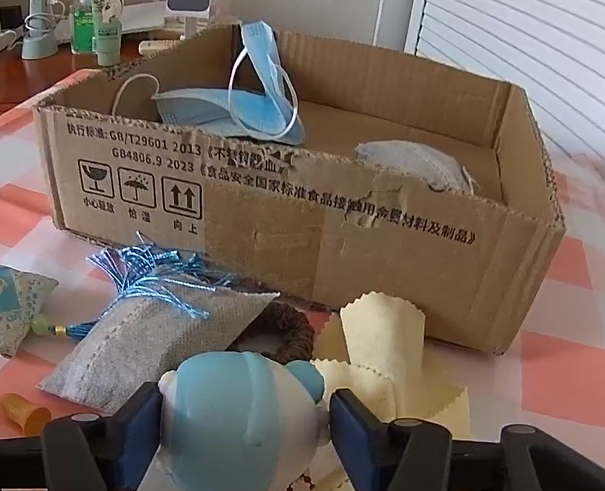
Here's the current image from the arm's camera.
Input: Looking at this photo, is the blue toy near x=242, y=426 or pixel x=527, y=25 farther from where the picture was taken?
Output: It would be pixel x=527, y=25.
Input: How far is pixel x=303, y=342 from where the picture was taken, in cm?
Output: Estimated at 21 cm.
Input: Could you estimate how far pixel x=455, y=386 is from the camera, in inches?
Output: About 8 in from the camera.
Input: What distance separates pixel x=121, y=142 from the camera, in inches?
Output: That's 9 in.
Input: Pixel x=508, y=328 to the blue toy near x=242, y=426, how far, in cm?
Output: Just about 14 cm.
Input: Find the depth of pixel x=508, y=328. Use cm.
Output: I'd say 21 cm.
